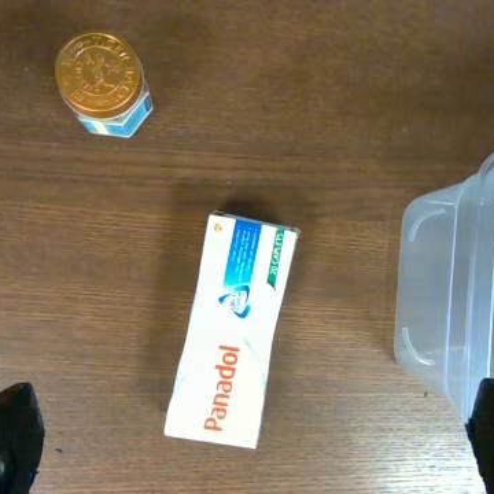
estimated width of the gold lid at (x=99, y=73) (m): 0.039
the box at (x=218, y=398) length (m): 0.118
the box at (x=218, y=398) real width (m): 0.044
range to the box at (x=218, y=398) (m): 0.235
